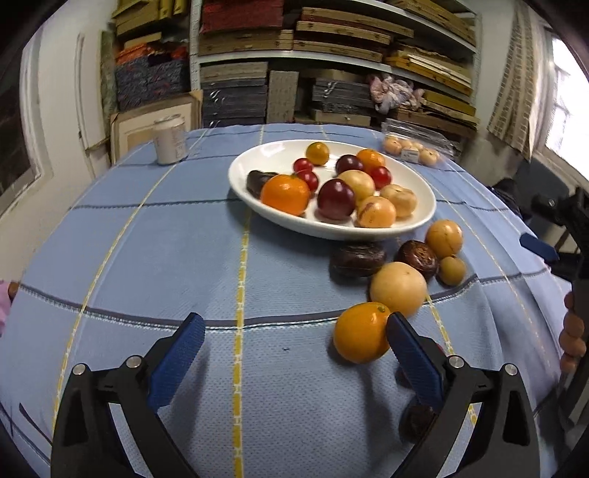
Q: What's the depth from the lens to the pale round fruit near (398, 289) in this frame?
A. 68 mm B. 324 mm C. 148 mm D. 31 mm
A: C
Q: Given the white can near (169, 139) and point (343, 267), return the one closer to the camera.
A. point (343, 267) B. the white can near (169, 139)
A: A
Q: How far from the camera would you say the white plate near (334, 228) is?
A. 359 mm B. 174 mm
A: B
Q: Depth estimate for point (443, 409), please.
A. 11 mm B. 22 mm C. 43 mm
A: C
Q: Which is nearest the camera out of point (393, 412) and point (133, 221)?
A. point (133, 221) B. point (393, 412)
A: B
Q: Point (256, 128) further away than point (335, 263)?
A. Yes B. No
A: A
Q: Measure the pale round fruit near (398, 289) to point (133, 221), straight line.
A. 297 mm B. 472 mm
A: A
